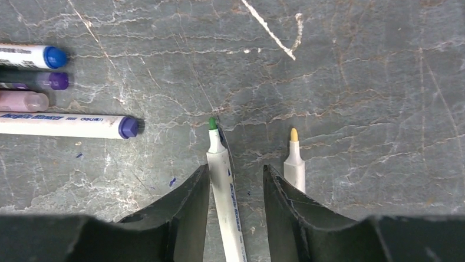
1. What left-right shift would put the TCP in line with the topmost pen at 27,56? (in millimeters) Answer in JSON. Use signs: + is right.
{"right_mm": -108}
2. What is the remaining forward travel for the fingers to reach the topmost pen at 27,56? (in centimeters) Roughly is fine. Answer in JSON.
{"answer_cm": 4}
